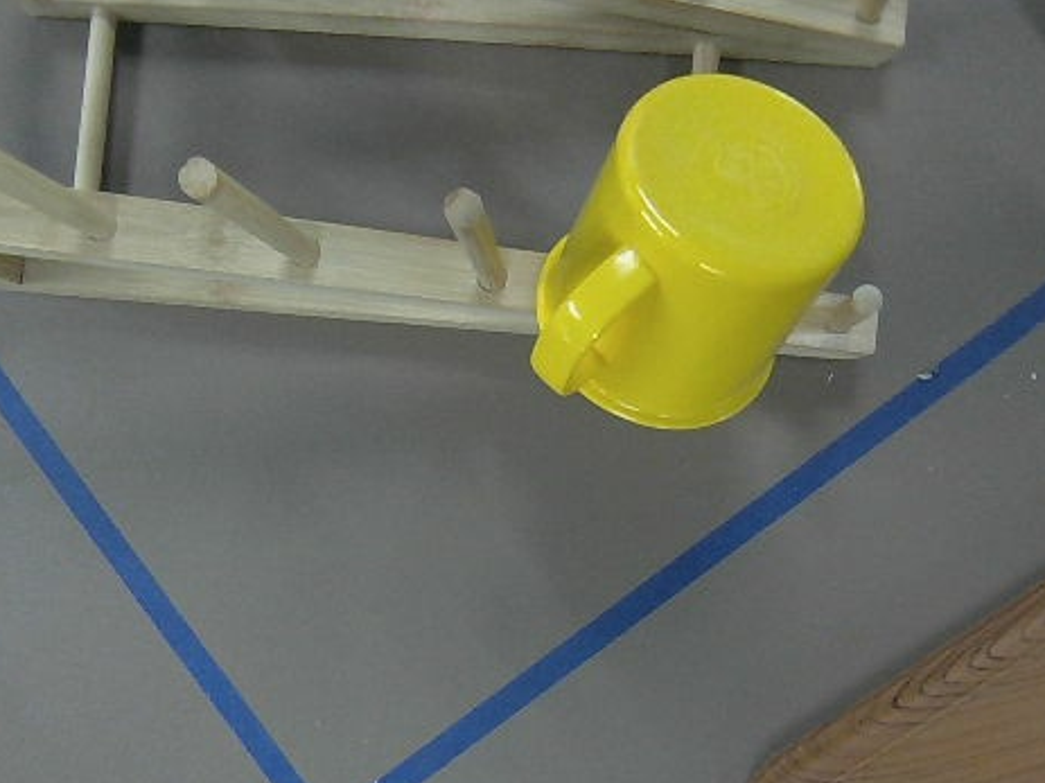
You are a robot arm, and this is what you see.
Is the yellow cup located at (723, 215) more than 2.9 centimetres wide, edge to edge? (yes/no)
Yes.
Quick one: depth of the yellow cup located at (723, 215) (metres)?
Maybe 0.253 metres.
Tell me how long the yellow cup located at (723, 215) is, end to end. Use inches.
About 3.7 inches.
